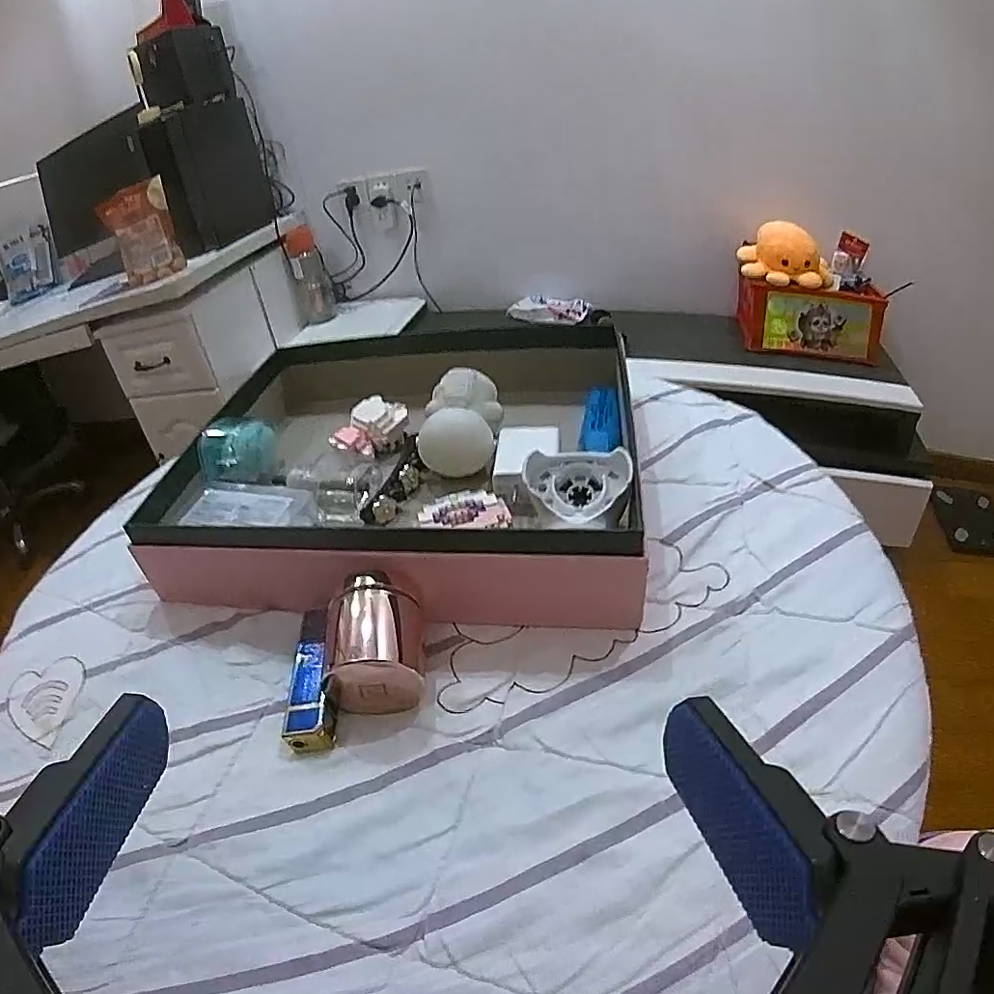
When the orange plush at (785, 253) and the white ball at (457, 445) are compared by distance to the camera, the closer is the white ball.
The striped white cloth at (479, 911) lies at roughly 18 cm from the camera.
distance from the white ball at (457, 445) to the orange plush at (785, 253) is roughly 105 cm
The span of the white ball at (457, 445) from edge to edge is 5 cm.
